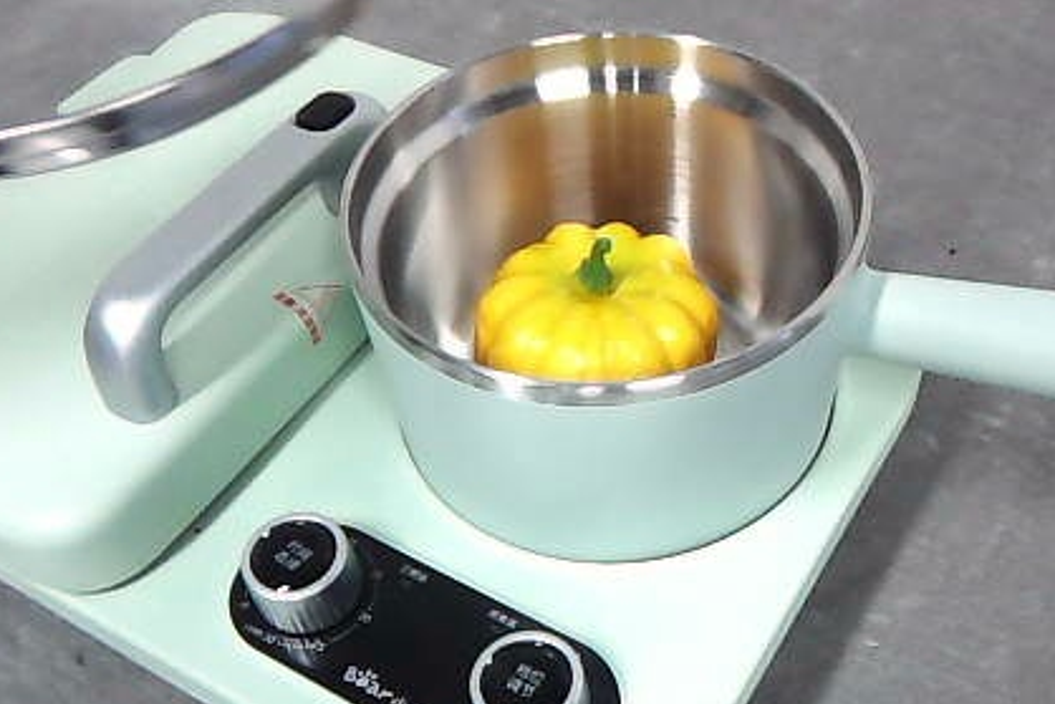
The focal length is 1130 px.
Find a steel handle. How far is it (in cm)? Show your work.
Location: (314, 145)
Edge pixels: (98, 392), (343, 94)
Size in the image = √((343 − 98)² + (392 − 94)²) = 386 px
Actual size ≈ 13.2 cm
Depth = focal length × actual size ÷ size in the image = 1130 × 13.2 ÷ 386 = 38.6 cm
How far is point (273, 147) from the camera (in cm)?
37.9
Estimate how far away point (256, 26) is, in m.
0.493
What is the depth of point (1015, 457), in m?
0.448
